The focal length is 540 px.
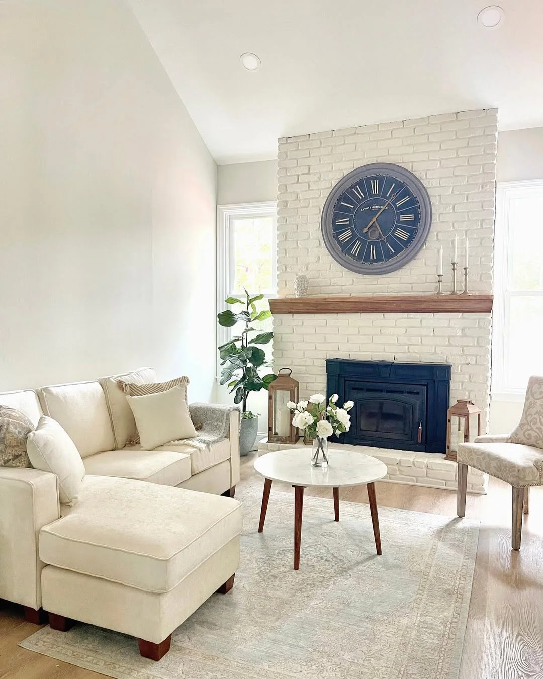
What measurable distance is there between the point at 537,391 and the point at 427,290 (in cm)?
128

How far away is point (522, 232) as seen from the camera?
15.4ft

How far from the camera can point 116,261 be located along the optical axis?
13.2ft

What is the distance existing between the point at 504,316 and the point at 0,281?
395 centimetres

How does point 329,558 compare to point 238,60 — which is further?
point 238,60

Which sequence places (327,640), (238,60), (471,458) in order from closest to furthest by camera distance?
1. (327,640)
2. (471,458)
3. (238,60)

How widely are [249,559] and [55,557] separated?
106 centimetres

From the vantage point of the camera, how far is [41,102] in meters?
3.29

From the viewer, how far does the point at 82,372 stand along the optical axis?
12.1ft

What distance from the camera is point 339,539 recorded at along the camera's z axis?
3086 mm

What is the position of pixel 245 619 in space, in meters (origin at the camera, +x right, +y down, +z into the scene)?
(-0.11, 1.18, 2.28)

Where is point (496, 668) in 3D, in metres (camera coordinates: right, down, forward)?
(0.83, 1.21, 1.99)

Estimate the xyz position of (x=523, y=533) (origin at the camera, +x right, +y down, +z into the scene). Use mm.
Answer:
(1508, 1159, 3240)

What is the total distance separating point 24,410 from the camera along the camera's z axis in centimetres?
287

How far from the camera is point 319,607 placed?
2383 mm

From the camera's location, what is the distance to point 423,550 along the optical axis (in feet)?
9.73

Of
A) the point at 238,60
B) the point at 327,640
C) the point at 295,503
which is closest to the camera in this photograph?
the point at 327,640

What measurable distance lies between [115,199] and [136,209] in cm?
26

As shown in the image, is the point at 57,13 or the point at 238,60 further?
the point at 238,60

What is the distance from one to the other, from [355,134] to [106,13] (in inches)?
84.2

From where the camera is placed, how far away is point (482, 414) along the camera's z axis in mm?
4289

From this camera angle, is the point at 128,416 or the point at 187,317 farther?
the point at 187,317

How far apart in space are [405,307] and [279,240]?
133cm
